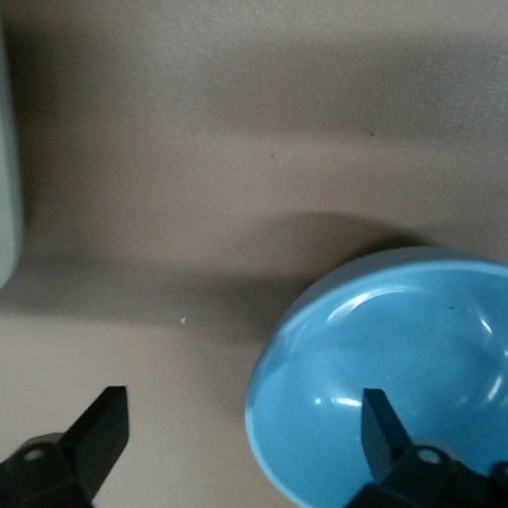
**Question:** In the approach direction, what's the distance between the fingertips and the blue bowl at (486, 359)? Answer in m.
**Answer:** 0.025 meters

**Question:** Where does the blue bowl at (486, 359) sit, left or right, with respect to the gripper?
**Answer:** Right

